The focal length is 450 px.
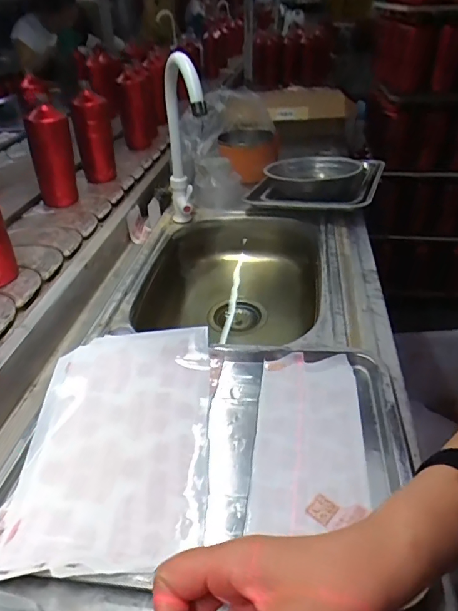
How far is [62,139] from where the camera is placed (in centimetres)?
87.6

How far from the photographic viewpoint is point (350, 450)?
0.45m

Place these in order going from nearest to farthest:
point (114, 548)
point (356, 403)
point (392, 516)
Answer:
point (392, 516) → point (114, 548) → point (356, 403)

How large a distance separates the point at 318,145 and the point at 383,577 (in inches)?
51.23

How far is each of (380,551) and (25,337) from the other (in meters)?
0.51

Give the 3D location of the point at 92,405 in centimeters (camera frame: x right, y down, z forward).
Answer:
(-15.9, 11.6, 51.7)

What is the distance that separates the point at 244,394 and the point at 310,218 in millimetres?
481

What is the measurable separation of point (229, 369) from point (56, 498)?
23.4cm

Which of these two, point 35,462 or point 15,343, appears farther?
point 15,343

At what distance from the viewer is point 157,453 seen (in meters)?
0.46

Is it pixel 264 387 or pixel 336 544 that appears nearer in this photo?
pixel 336 544

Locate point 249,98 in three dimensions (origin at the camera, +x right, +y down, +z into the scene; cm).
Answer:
(5.3, -52.1, 112.4)

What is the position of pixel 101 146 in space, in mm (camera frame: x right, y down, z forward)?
(-293, -363, 1021)

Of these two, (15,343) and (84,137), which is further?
(84,137)

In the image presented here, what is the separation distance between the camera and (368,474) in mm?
421

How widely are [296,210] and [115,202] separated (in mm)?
386

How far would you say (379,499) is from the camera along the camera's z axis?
399 mm

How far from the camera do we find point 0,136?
1426 mm

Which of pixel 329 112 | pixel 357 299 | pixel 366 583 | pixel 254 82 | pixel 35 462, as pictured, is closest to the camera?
pixel 366 583

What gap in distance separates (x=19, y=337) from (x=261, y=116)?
846 mm

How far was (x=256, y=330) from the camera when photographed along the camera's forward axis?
29.63 inches

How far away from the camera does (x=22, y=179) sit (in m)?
1.05

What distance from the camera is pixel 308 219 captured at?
0.89 m
